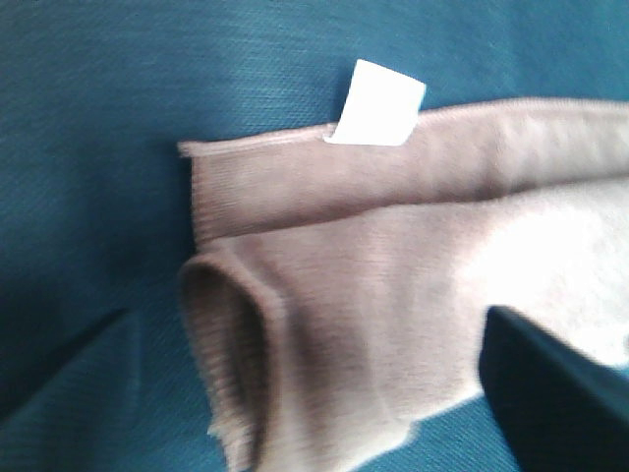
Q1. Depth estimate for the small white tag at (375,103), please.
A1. About 19 centimeters

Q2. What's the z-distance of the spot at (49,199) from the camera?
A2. About 14 centimeters

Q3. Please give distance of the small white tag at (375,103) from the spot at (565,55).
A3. About 12 centimeters

